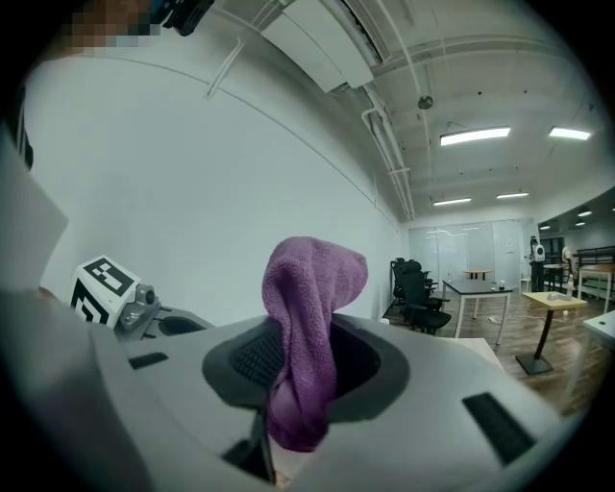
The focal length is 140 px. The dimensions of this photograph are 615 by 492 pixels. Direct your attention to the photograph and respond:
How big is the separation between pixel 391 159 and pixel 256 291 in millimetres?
2572

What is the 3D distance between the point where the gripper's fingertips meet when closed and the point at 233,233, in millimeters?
623

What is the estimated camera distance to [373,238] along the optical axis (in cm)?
214.2

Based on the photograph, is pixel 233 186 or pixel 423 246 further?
pixel 423 246

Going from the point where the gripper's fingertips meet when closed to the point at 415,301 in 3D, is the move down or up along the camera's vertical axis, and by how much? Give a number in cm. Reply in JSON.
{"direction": "down", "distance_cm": 75.4}

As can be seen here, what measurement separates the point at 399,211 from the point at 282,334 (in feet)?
19.07

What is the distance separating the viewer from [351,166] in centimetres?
172.4

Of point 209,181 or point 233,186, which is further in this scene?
point 233,186

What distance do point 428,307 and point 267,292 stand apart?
257.7 cm

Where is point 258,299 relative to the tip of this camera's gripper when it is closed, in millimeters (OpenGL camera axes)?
(-233, -230, -585)

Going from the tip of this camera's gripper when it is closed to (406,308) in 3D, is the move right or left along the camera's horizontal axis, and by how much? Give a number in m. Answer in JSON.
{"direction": "right", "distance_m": 1.322}

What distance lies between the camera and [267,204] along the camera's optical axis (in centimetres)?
77.6

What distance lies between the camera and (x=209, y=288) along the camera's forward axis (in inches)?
20.53

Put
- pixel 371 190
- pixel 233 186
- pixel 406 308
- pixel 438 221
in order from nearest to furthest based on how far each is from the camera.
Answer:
1. pixel 233 186
2. pixel 406 308
3. pixel 371 190
4. pixel 438 221

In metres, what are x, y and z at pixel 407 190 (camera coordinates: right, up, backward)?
(2.264, 1.183, -2.750)

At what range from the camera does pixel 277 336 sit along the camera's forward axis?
0.261 ft

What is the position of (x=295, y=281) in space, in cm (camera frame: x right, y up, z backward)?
(-0.6, -2.2, -8.3)

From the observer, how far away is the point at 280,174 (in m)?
0.85

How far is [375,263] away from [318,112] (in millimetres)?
2187

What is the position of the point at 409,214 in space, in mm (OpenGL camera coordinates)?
(3358, 940, -4089)

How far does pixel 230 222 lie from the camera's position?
2.024ft

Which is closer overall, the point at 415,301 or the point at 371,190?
the point at 415,301

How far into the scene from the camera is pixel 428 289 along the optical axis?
6.298 feet

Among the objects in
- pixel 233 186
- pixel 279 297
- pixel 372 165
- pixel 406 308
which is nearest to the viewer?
pixel 279 297

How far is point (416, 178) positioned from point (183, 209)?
17.088ft

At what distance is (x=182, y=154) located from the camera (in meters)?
0.45

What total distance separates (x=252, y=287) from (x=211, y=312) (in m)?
0.22
